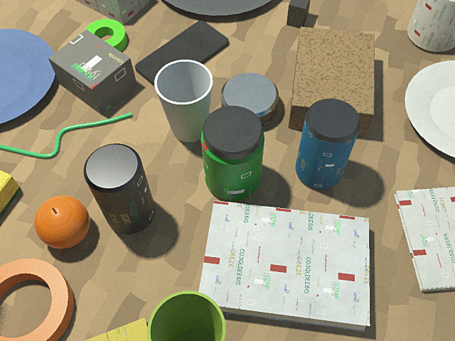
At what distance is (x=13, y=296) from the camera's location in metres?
0.61

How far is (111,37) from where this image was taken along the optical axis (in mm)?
835

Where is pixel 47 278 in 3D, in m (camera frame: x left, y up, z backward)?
(0.216, -0.130, -0.598)

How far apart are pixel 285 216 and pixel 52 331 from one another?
0.31 meters

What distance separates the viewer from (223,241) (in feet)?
2.02

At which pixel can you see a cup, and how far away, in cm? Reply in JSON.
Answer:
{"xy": [185, 89], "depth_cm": 70.8}

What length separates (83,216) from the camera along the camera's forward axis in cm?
61.7

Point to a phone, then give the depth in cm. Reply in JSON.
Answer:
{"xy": [184, 47], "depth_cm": 81.0}

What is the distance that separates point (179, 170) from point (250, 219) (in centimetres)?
13.5

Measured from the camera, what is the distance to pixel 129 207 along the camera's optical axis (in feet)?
1.93

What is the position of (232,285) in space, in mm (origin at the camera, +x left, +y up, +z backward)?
(-6, -136, -588)

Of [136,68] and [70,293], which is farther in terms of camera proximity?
[136,68]

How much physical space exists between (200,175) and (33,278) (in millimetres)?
254

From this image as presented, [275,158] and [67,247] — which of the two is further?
[275,158]

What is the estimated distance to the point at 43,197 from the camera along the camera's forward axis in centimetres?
68.2

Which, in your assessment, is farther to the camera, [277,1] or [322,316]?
[277,1]

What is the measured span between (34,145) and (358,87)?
47.4 centimetres

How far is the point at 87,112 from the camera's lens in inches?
29.73

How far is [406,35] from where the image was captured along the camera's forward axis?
2.719 feet
